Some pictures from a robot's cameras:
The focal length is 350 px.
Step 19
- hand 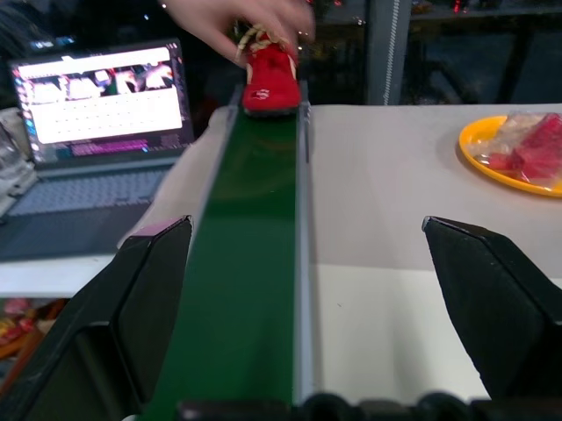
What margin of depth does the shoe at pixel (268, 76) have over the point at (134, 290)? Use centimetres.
roughly 31.6 centimetres
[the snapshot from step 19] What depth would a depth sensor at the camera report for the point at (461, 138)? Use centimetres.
roughly 41.4 centimetres
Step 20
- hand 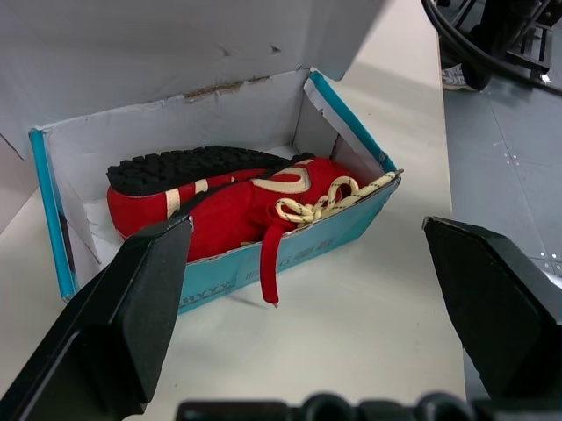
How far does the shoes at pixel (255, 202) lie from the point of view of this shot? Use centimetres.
roughly 20.8 centimetres
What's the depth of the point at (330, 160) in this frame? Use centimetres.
roughly 24.7 centimetres
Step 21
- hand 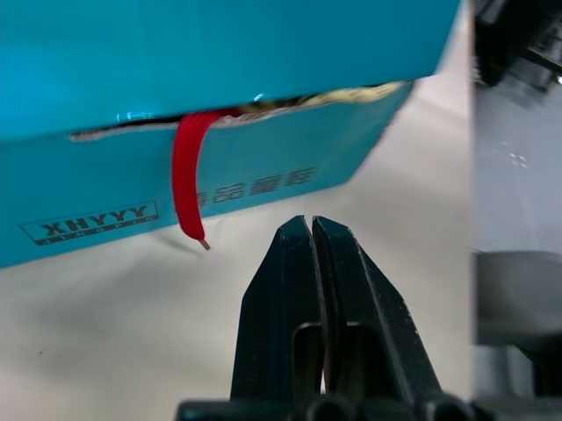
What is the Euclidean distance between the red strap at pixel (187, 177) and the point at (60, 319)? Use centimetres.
roughly 8.2 centimetres
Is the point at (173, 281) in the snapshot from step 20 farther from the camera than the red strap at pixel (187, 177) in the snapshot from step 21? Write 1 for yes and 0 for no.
0
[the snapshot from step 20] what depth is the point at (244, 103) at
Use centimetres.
roughly 25.6 centimetres
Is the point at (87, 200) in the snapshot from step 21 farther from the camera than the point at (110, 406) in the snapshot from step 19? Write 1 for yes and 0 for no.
1
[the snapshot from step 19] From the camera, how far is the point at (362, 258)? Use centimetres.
roughly 29.6 centimetres
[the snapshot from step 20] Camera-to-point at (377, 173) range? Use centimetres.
roughly 22.8 centimetres
